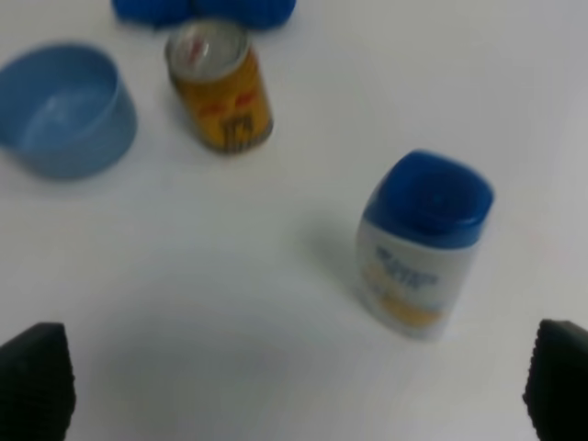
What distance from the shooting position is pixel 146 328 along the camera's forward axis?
384 millimetres

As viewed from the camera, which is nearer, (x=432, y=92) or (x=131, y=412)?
(x=131, y=412)

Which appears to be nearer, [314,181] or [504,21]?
[314,181]

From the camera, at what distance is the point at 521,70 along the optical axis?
47.9 cm

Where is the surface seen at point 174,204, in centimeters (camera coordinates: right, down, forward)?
(-9.5, -1.3, 43.5)

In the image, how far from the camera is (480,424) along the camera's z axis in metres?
0.34

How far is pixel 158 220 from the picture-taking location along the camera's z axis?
1.406ft

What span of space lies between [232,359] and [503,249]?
20.0 cm

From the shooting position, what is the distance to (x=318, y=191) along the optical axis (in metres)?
0.43

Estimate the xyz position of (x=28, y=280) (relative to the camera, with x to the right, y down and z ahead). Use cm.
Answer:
(-19.4, 4.3, 41.1)

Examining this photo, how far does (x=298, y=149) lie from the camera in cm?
45.4

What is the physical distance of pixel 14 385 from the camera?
9.3 cm

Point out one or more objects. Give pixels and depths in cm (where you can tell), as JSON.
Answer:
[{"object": "blue rolled cloth", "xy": [203, 10]}, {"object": "shampoo bottle", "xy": [423, 243], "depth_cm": 23.9}, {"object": "white table", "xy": [231, 304], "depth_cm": 38.8}, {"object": "yellow can", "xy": [219, 84], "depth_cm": 38.5}, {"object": "blue bowl", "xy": [64, 109], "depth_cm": 49.1}]

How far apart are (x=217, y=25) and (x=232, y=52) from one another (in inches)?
1.07

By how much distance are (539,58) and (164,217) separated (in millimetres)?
342

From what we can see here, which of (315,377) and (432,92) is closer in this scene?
(315,377)

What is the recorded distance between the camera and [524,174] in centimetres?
42.3

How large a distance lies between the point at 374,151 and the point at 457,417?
207 millimetres
